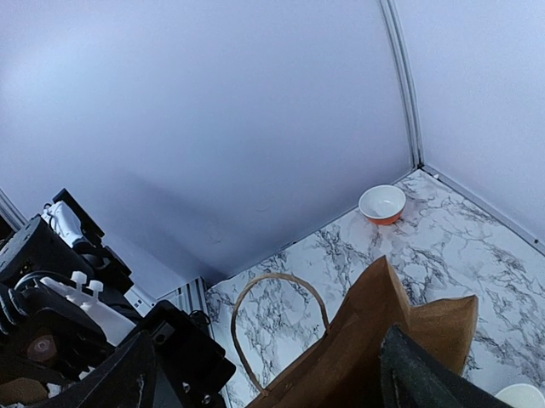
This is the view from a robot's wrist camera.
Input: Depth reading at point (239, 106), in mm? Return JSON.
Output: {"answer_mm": 609}
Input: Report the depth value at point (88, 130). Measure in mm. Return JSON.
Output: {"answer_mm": 530}
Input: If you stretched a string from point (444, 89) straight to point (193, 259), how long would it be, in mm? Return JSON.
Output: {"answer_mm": 769}
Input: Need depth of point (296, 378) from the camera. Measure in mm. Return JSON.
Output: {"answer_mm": 238}
